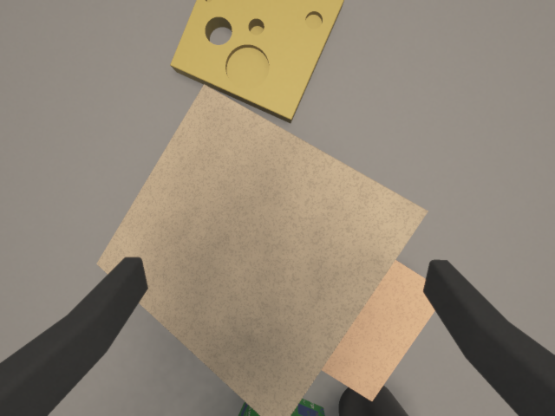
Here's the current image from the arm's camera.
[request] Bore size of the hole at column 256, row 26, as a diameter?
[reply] ~0.5 in
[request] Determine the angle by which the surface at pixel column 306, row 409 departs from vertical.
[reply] ~0 degrees
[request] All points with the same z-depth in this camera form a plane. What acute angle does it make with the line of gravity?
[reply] ~86 degrees
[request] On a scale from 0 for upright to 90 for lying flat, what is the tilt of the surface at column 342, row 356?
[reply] ~90 degrees
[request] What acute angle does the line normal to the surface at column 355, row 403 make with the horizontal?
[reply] ~7 degrees
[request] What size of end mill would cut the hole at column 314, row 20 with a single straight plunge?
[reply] ~0.6 in
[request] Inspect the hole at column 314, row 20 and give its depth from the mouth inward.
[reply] ~0.2 in
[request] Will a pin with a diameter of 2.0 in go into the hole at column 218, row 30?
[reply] no
